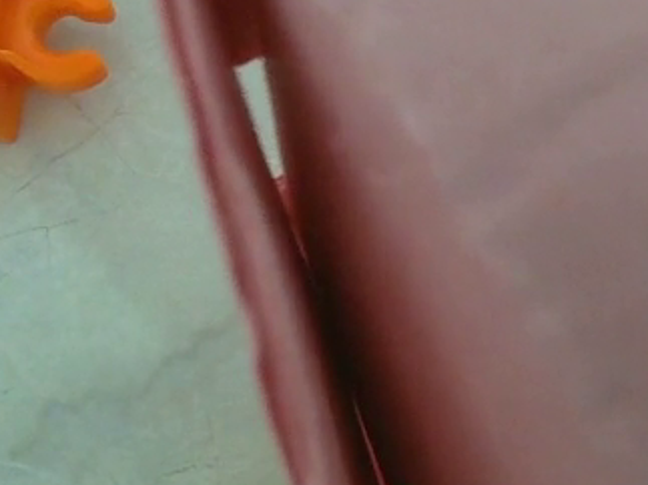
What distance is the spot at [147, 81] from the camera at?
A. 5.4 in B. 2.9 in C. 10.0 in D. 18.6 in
A
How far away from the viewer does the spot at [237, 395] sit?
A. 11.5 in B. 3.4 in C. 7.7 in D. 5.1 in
D
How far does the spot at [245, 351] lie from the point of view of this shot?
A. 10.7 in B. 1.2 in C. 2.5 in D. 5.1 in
D
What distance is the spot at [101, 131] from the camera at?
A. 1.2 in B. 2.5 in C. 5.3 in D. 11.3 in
C
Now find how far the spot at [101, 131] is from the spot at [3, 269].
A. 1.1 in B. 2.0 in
A
